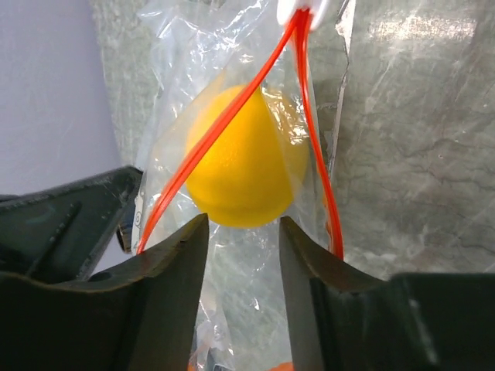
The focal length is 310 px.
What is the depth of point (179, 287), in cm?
9.7
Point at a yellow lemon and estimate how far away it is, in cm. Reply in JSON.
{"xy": [244, 182], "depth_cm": 14.4}
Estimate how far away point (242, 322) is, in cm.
32.1
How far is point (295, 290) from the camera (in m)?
0.091
